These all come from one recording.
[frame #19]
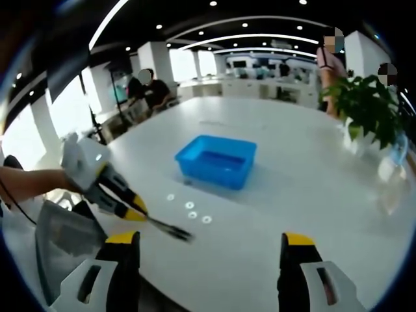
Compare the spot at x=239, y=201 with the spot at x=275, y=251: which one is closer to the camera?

The spot at x=275, y=251.

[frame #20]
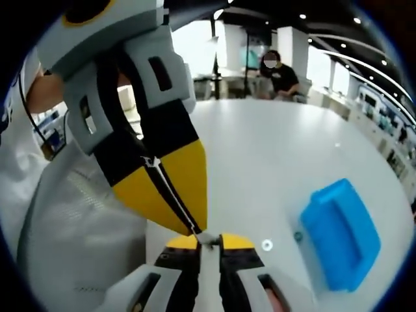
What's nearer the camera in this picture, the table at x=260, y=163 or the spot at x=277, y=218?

The spot at x=277, y=218.

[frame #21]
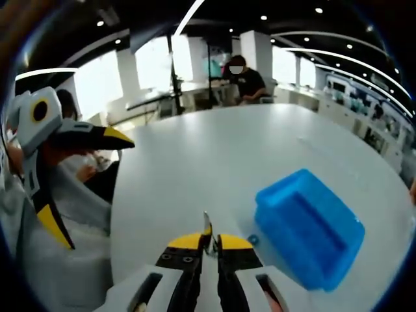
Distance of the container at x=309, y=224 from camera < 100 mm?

No.

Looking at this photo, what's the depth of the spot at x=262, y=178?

About 268 mm.

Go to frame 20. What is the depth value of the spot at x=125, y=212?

About 198 mm.

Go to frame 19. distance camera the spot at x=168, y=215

About 255 mm.

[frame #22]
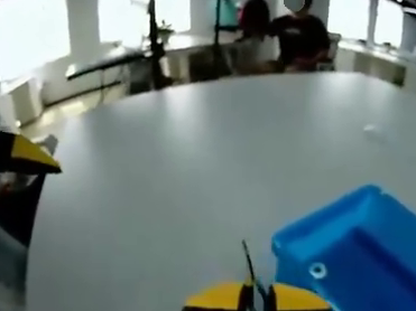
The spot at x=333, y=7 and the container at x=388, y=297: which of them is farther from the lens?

The spot at x=333, y=7.

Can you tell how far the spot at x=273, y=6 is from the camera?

About 3619 mm.

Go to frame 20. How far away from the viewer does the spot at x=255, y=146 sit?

About 324 mm.

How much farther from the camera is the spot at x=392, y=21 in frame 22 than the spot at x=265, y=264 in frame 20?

3287 mm.

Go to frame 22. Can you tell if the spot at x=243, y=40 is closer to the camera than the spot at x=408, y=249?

No.

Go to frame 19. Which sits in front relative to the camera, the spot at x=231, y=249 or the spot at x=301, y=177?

The spot at x=231, y=249.

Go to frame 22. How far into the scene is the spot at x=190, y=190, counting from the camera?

About 278 mm.

